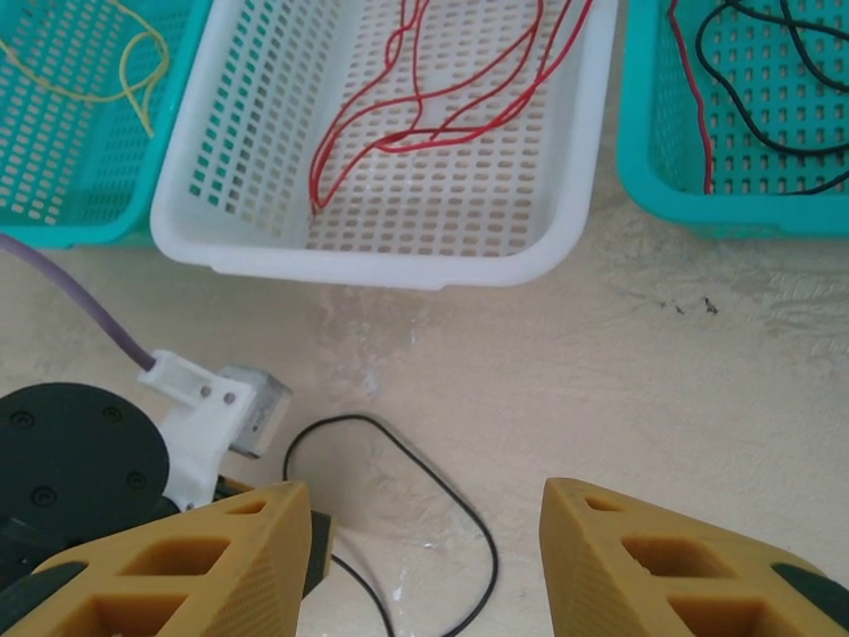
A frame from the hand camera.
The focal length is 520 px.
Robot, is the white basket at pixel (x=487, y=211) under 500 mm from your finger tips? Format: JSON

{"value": true}

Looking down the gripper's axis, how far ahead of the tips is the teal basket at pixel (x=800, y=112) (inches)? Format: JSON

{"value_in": 10.4}

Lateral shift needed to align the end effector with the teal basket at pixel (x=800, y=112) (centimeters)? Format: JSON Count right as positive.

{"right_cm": 22.2}

